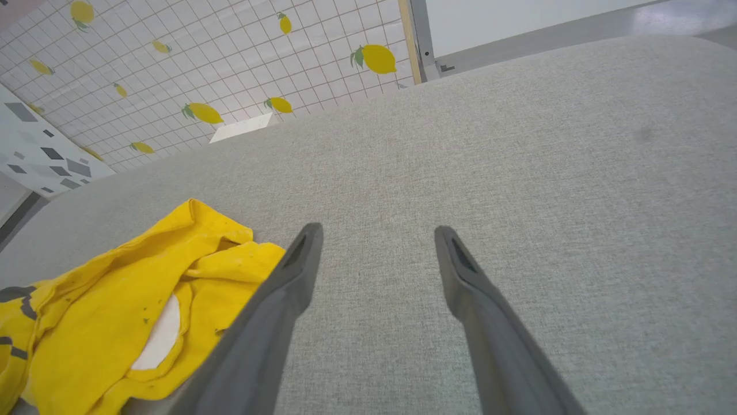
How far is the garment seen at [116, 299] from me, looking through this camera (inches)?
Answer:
Somewhere near 8.3 inches.
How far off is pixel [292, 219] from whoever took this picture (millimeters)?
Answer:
It's about 246 millimeters away.
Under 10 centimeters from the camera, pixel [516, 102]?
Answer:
No.
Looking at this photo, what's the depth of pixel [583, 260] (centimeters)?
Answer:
The depth is 16.2 centimeters.
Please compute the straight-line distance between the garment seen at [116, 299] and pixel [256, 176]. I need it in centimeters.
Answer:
Around 15.8 centimeters, point to point.
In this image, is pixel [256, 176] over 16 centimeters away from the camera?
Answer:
Yes.
